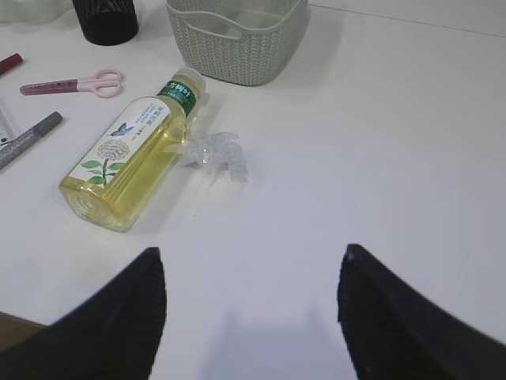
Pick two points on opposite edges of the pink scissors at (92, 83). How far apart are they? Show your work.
Physical size ≈ 10.3 cm
Edge pixels: (39, 83), (122, 83)
Size in the image = 122 - 39 = 83 px
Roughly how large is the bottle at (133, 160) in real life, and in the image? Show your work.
Physical size ≈ 20.4 cm
Edge pixels: (83, 219), (204, 80)
Size in the image = sqrt((204 - 83)^2 + (219 - 80)^2) = 184 px
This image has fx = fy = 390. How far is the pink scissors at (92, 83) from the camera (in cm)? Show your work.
Distance from the camera = focal length * physical size / size in the image = 390 * 10.3 / 83 = 48.4 cm
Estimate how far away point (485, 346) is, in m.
0.07
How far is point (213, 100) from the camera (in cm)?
49.5
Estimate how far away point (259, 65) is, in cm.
47.4
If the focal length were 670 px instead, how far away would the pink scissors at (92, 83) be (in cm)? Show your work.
Distance from the camera = focal length * physical size / size in the image = 670 * 10.3 / 83 = 83.1 cm
